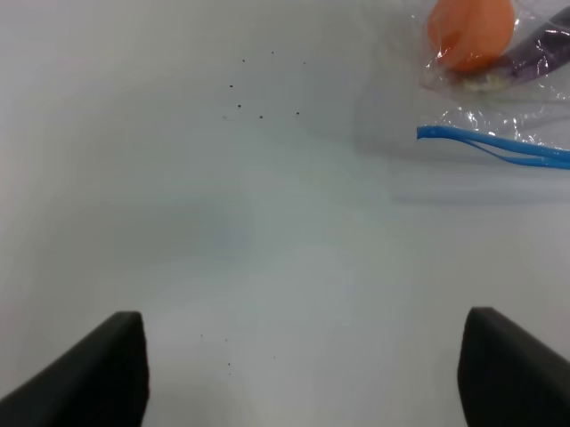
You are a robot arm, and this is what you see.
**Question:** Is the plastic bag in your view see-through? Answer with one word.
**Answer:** Yes

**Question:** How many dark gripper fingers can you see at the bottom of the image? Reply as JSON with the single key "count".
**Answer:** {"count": 2}

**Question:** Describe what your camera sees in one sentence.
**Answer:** A clear plastic bag with a blue strip, holding something round and orange and something dark and long, lies at the upper right of a mostly bare pale surface, with two dark gripper fingers at the bottom edge.

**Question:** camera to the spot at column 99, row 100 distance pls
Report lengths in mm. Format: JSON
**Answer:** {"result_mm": 419}

